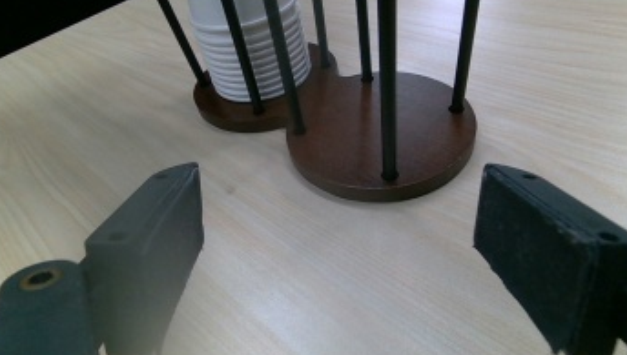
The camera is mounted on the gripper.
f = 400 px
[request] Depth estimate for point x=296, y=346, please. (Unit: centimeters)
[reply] 15.5 cm
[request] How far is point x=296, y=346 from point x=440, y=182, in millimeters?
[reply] 103 mm
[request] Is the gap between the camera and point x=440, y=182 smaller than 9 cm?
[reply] no
